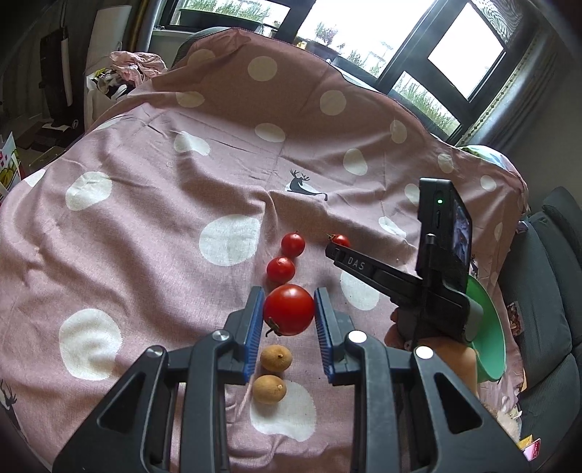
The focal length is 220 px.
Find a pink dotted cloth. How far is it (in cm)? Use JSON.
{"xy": [148, 234], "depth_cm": 19.2}
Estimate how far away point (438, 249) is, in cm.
11.9
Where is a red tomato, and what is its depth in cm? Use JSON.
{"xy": [290, 307], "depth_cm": 11.1}
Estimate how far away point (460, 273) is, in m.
0.129
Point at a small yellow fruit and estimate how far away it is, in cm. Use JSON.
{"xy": [269, 388], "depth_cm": 14.2}
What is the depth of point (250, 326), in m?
0.088
